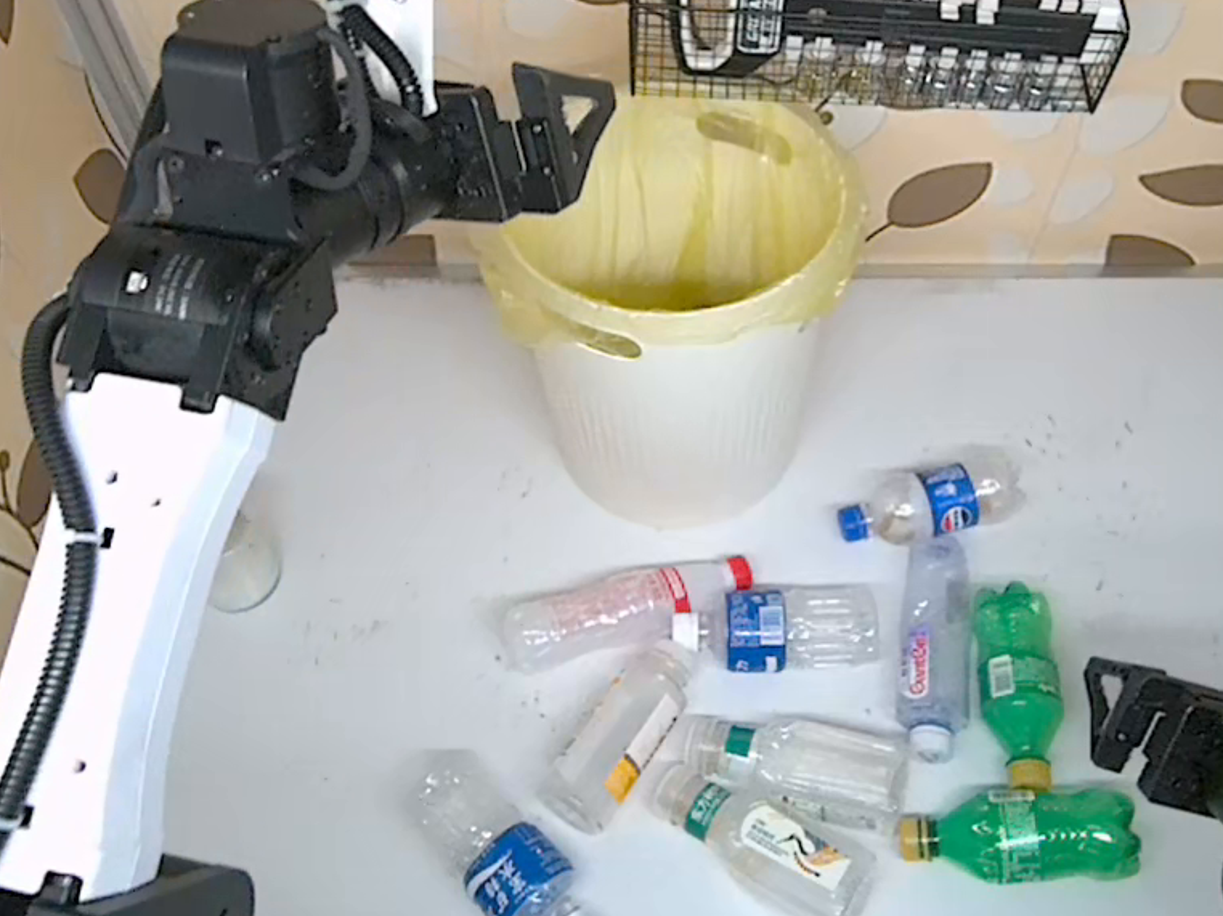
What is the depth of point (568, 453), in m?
1.060
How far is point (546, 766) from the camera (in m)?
0.885
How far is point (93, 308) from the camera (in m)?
0.442
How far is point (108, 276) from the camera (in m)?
0.443
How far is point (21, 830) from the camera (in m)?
0.400
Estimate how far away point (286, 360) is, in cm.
45.7
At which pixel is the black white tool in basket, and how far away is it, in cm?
(742, 8), 85.3 cm
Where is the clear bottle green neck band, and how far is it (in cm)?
(840, 777), 87.7 cm
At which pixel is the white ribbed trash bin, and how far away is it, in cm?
(711, 432), 92.4 cm
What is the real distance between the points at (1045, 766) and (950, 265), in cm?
54.8
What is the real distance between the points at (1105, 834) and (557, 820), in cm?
38.4
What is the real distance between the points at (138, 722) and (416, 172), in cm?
26.2
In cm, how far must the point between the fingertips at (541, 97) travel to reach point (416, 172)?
12.6
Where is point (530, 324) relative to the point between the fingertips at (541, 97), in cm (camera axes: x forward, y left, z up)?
20.2, 3.5, -11.3
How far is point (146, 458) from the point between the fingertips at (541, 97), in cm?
31.0
